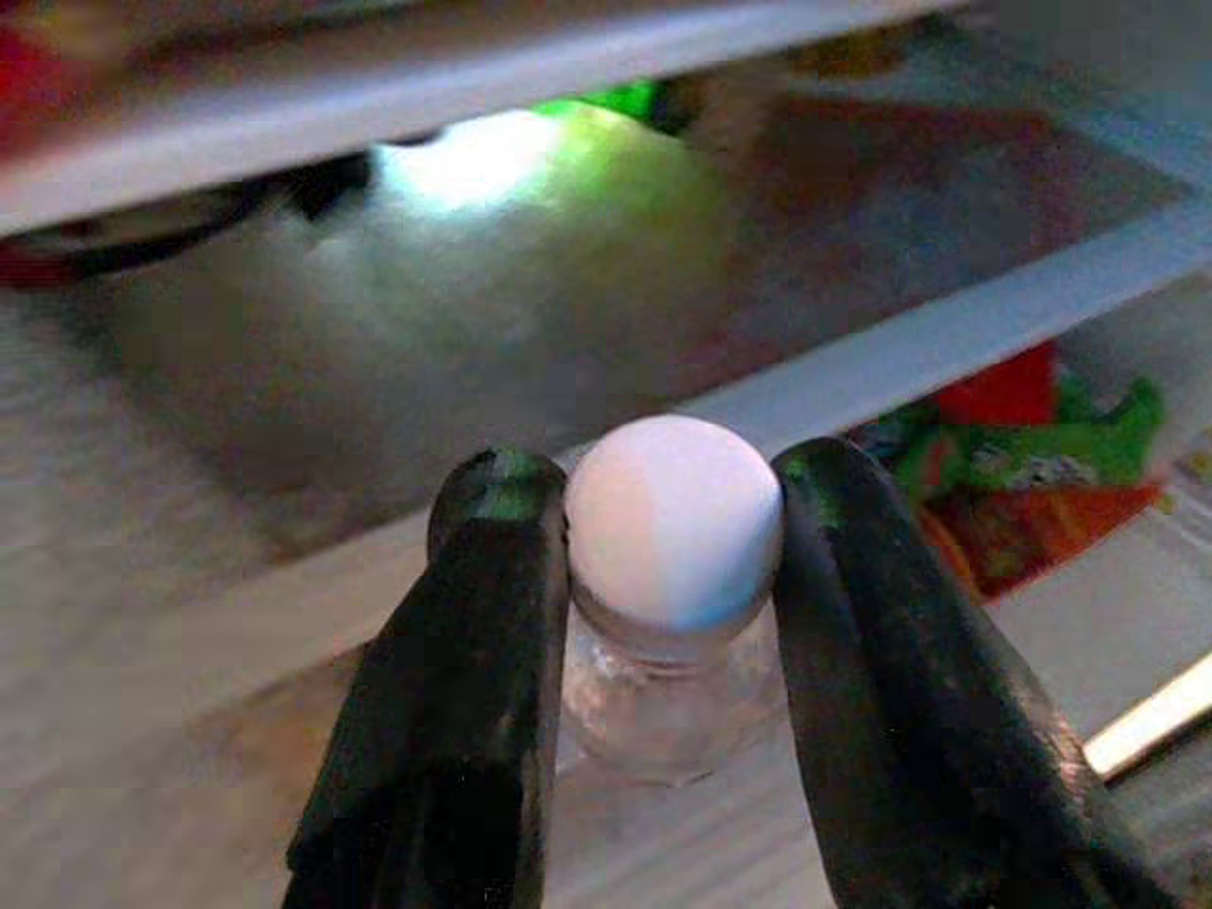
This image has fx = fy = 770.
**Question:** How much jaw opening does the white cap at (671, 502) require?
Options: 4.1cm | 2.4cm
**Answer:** 2.4cm

